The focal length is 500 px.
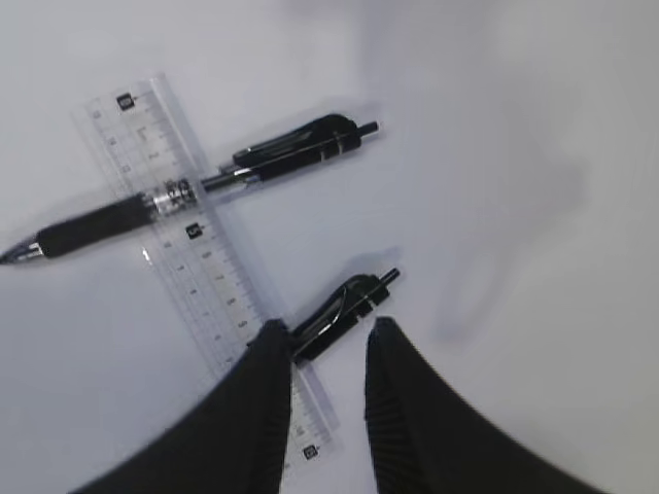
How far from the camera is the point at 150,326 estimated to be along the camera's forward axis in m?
0.20

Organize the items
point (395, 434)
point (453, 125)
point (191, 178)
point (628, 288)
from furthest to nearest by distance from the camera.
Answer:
point (628, 288), point (453, 125), point (191, 178), point (395, 434)

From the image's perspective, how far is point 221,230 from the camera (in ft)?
0.62

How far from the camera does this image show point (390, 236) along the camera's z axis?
0.21 meters

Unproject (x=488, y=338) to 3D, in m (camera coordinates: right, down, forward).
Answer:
(0.071, 0.050, 0.228)

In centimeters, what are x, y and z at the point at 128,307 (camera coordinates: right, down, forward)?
(-7.8, 3.1, 19.6)

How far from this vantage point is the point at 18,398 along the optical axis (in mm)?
192

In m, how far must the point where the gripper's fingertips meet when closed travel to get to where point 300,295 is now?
0.09

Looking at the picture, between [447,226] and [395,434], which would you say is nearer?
[395,434]

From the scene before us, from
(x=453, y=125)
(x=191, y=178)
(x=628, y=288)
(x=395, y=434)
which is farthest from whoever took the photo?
(x=628, y=288)

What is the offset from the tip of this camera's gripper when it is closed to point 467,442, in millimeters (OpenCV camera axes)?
(20, 4, -51)

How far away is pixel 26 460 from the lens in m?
0.20

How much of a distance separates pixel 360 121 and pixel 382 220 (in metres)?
0.04

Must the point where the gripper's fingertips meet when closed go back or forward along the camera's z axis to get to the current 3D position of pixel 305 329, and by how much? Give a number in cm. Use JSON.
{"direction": "forward", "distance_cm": 8.3}

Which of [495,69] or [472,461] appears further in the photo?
[495,69]

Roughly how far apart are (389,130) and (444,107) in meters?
0.03

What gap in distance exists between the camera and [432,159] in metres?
0.21

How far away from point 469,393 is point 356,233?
0.298 feet

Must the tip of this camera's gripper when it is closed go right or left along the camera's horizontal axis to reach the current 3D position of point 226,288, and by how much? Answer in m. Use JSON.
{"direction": "left", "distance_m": 0.039}

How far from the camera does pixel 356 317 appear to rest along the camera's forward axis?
0.21 meters

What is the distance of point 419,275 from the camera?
0.718 feet

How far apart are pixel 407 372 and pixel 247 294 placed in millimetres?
113

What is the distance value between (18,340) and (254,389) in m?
0.15

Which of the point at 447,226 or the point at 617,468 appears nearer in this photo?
the point at 447,226

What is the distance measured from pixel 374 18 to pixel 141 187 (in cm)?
11.2

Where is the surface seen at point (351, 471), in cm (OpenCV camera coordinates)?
(0.9, 10.7, 22.1)

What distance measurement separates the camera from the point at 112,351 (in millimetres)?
197
